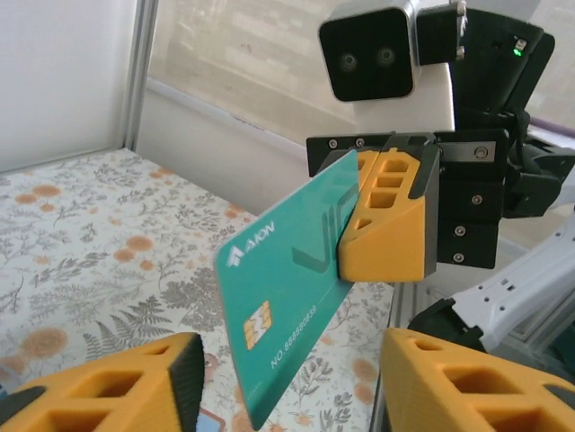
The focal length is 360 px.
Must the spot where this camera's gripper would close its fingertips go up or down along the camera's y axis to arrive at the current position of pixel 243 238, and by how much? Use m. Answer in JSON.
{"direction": "up", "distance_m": 0.030}

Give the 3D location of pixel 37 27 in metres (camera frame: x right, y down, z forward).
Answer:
(-0.432, -0.330, 0.614)

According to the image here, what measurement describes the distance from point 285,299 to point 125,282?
0.47m

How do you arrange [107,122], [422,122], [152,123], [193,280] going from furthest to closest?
[152,123]
[107,122]
[193,280]
[422,122]

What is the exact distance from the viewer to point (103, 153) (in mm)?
804

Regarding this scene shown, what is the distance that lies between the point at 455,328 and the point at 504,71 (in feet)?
1.02

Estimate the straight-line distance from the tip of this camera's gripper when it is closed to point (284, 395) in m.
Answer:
0.39

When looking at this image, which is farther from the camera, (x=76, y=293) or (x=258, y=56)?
(x=258, y=56)

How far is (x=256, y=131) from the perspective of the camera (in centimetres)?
83.1

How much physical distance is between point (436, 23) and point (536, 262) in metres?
0.38

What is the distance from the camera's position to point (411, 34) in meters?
0.15

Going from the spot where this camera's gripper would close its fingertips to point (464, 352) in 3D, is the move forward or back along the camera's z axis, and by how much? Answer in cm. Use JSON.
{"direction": "back", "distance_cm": 1.8}

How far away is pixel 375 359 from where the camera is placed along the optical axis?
536mm

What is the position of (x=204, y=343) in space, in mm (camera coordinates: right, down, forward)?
(-103, 165, 458)

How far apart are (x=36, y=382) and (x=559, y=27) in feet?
2.53

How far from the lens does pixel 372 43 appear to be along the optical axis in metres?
0.16

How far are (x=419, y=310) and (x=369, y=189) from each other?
62.4 centimetres

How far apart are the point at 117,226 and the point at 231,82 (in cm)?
42.3

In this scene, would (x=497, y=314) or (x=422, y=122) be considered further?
(x=497, y=314)

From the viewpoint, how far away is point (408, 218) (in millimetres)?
128

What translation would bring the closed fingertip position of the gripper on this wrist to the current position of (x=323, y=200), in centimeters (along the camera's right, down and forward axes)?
(1.1, -4.0, 1.7)

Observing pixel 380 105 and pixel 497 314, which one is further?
pixel 497 314

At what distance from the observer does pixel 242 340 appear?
0.08 m

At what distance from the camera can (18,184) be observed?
605 mm

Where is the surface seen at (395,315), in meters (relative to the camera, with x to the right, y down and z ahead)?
(0.206, 0.182, 0.647)

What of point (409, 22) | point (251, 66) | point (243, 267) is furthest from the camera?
point (251, 66)

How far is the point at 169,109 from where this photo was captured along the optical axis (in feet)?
2.95
